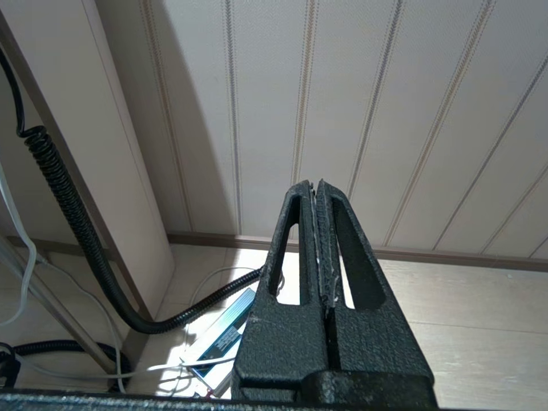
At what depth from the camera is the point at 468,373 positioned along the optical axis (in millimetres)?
737

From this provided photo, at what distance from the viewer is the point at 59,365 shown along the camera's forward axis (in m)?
0.767

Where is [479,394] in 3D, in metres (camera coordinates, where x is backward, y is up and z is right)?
(-0.711, -0.376, 0.409)

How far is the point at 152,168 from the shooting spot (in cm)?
80.4

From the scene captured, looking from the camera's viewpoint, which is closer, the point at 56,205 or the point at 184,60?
the point at 184,60

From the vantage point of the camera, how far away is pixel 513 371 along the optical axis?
739 mm

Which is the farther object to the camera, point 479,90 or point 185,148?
point 185,148

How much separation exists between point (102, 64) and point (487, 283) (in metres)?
0.923

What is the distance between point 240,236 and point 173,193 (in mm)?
208

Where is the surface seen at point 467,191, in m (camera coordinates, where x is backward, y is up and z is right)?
(-0.737, 0.028, 0.394)

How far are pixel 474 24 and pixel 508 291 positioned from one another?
0.641 meters

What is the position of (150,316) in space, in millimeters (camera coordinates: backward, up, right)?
(-802, -243, -270)

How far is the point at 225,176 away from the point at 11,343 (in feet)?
1.943

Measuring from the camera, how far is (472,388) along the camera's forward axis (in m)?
0.718

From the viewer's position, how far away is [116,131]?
0.596 meters

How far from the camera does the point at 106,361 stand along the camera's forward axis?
70.6 centimetres

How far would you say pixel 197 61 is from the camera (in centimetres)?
59.9

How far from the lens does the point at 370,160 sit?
71.1 cm

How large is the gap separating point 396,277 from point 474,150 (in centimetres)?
35.9

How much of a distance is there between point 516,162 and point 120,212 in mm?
717

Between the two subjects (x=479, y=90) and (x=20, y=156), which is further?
(x=20, y=156)
